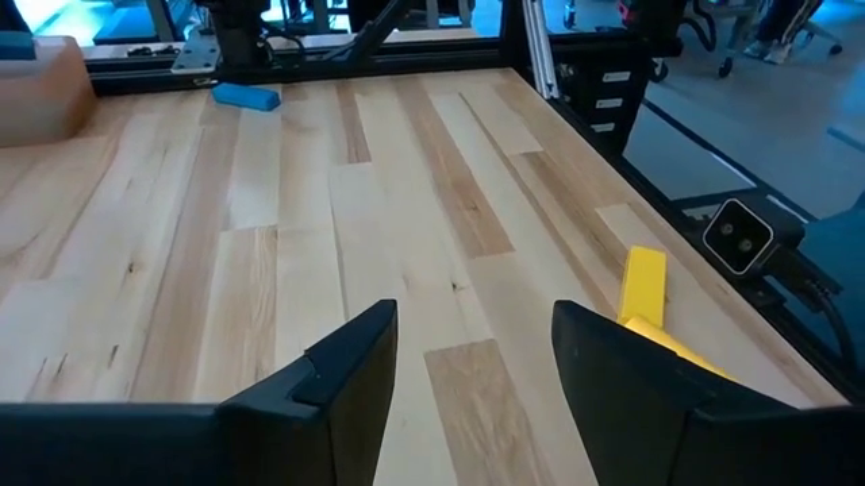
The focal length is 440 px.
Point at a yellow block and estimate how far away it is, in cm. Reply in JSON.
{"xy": [644, 281], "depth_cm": 29.6}
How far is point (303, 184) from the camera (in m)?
0.395
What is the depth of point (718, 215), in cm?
31.6
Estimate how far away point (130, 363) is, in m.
0.254
